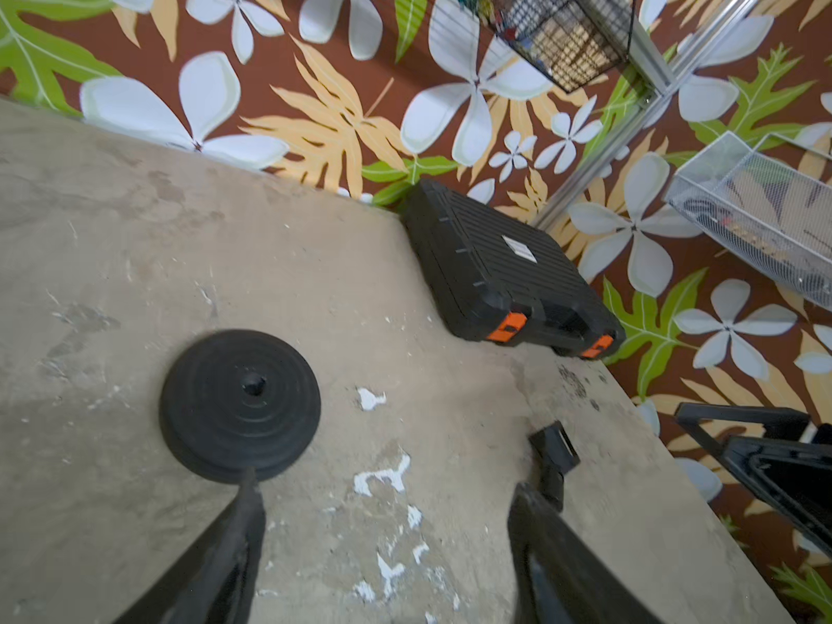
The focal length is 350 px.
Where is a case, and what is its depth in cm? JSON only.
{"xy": [511, 293], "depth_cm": 45.3}
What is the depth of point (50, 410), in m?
0.206
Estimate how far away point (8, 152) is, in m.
0.300
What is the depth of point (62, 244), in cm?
27.2
